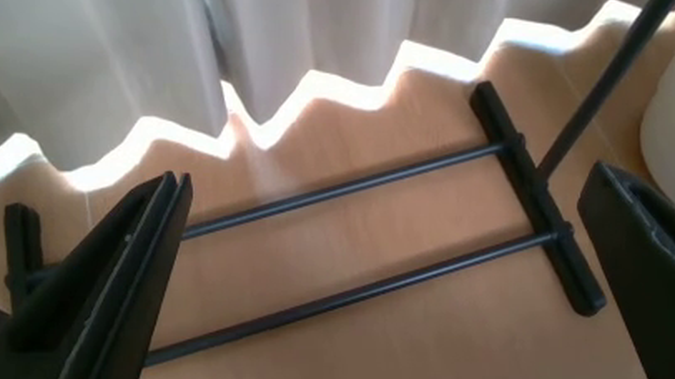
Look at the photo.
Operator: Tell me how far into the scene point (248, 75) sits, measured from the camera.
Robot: 78.4 centimetres
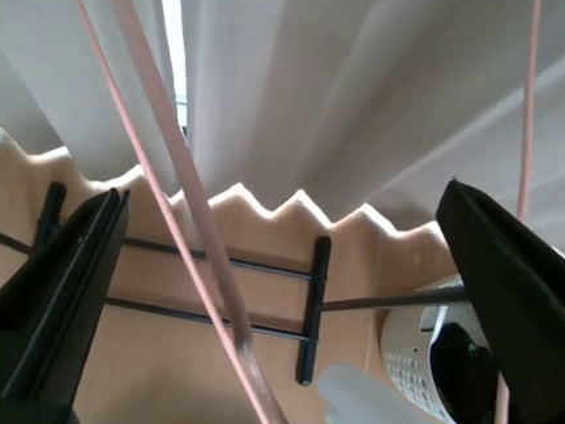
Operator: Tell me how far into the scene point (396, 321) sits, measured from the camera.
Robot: 112.3 centimetres
